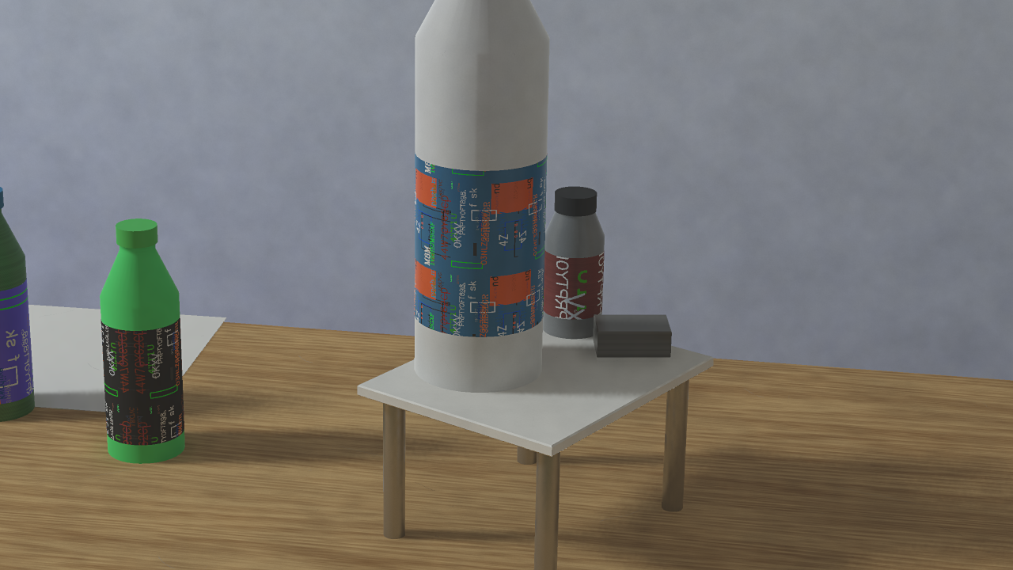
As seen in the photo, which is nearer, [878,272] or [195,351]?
[195,351]

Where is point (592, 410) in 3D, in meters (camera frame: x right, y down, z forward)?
(0.057, 0.083, 1.374)

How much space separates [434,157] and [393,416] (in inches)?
7.25

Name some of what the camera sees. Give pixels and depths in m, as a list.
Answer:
- bottle (573, 264): 1.477 m

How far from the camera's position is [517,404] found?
4.530 ft

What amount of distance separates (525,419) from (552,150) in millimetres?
757

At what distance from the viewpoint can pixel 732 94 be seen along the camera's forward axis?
2034 mm

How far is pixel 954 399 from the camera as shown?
170.0 cm

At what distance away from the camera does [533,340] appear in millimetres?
1408

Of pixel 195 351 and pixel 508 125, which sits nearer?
pixel 508 125

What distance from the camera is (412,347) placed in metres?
1.787

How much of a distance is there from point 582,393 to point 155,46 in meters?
0.878

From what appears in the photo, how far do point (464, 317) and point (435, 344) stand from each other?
32mm

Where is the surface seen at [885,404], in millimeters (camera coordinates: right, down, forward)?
(306, 97, 1686)

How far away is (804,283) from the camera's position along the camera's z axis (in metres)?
2.086

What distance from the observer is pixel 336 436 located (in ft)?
5.278

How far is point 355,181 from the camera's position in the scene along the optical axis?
2.126m

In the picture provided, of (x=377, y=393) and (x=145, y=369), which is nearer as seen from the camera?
(x=377, y=393)
